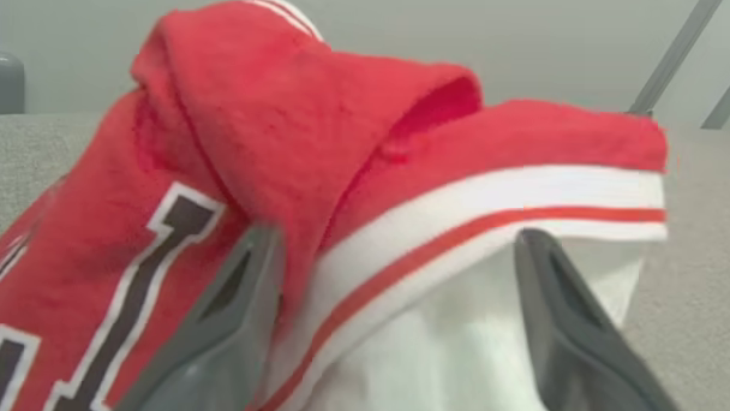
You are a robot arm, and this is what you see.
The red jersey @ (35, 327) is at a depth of 114 millimetres.
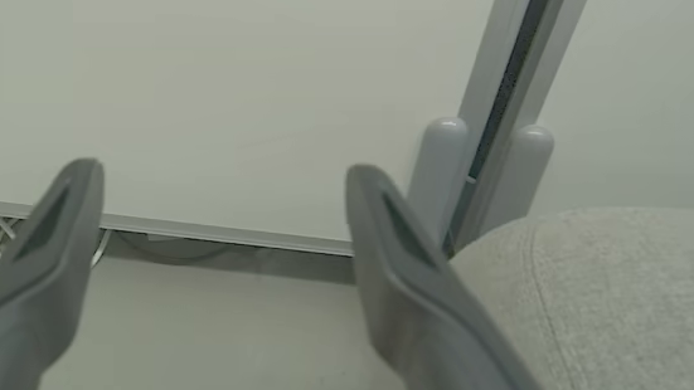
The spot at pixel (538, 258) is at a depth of 304 millimetres.
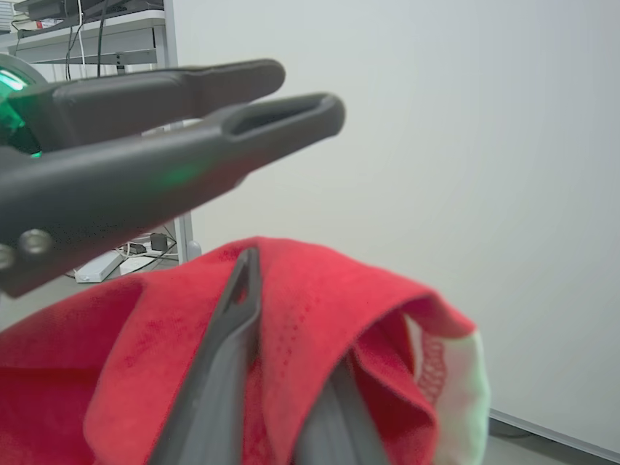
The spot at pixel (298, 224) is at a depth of 720 millimetres.
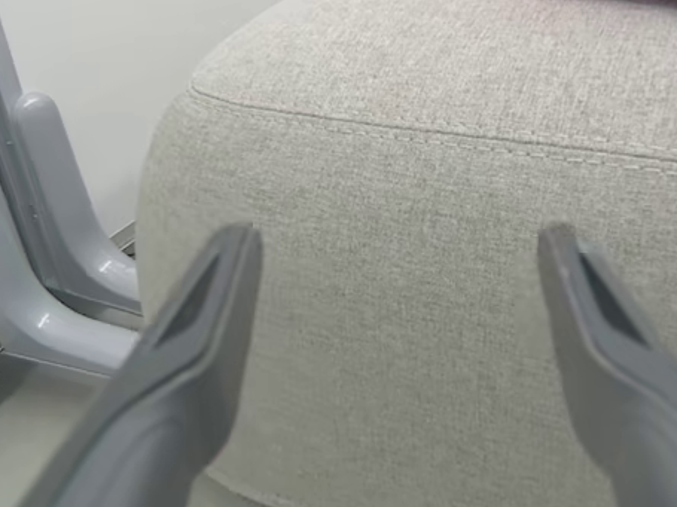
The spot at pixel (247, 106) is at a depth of 322 millimetres.
